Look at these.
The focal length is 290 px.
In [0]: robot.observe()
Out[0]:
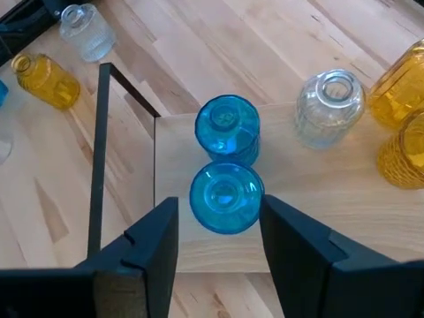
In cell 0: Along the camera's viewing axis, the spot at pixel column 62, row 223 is 0.420 m out.
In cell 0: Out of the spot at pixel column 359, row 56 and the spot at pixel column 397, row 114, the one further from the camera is the spot at pixel column 359, row 56.
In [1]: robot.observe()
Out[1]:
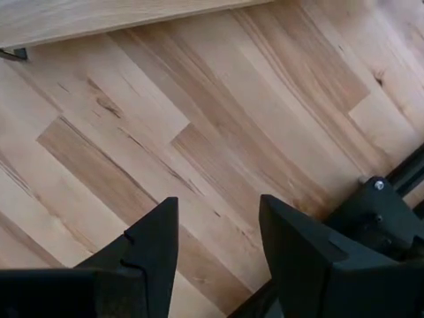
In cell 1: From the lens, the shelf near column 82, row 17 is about 0.238 m away.
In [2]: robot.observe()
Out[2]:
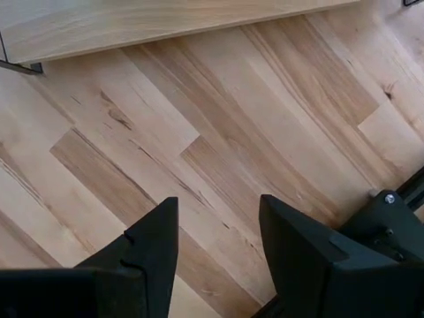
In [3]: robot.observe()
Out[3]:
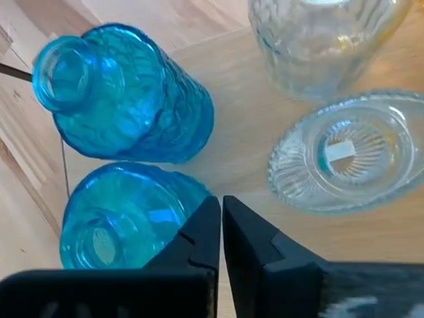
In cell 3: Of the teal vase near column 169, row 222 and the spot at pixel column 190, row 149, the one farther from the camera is the spot at pixel column 190, row 149.
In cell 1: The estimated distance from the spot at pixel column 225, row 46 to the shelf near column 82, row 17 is 0.140 m.
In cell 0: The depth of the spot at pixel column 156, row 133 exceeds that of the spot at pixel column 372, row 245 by 0.070 m.
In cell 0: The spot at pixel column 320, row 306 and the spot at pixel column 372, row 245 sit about 0.288 m from each other.
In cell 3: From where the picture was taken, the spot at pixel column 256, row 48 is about 0.195 m away.
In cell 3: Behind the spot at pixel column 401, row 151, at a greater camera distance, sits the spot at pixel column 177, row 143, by 0.053 m.
